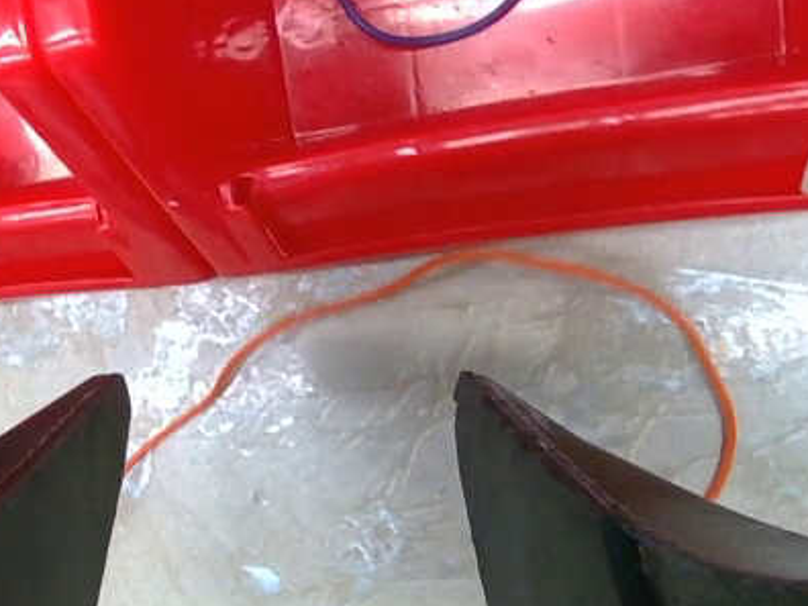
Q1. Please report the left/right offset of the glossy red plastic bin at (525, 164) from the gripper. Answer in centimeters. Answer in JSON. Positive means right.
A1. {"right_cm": 3.8}

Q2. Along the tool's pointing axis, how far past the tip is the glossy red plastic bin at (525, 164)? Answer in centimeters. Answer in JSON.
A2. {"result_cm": 1.8}

